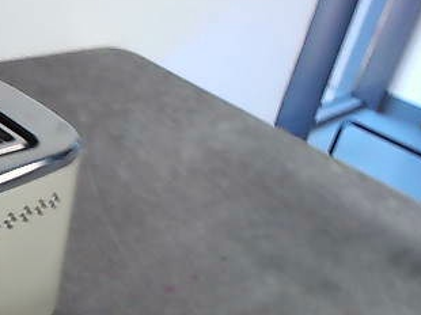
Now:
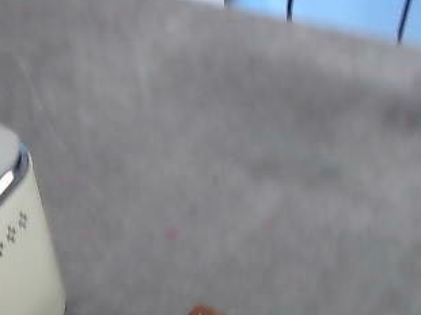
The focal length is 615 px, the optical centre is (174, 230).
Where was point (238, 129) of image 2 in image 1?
[256, 225]
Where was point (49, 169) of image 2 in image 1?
[76, 201]
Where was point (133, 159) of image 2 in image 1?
[154, 218]
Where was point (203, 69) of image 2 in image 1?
[239, 169]
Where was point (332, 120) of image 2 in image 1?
[343, 245]
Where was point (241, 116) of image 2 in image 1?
[262, 215]
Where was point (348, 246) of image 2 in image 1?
out of view
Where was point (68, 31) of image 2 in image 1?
[130, 104]
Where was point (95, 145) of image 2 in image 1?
[124, 196]
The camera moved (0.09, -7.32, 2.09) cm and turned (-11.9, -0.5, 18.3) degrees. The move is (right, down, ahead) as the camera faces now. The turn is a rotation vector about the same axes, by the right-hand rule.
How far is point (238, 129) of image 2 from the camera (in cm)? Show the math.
Match in image 1: (256, 225)
Lens distortion: small
With the camera's turn undone = (256, 225) rotated by (11.9, 0.5, -18.3) degrees = (237, 70)
Shift in y = 70 - 129 = -59 px
Pixels from centre = 70 - 230 = -160 px
Depth = (focal length * move down - pixels from centre * move ahead) / shift = (615 * (-7.32) - (-160) * 2.09) / (-59) = (-4501.8 - (-334.4)) / (-59) = -4167.4 / (-59) = 70.6 cm
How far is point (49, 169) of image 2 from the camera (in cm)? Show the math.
Match in image 1: (76, 201)
Lens distortion: small
With the camera's turn undone = (76, 201) rotated by (11.9, 0.5, -18.3) degrees = (54, 105)
Shift in y = 105 - 169 = -64 px
Pixels from centre = 105 - 230 = -125 px
Depth = (focal length * move down - pixels from centre * move ahead) / shift = (615 * (-7.32) - (-125) * 2.09) / (-64) = (-4501.8 - (-261.25)) / (-64) = -4240.55 / (-64) = 66.3 cm
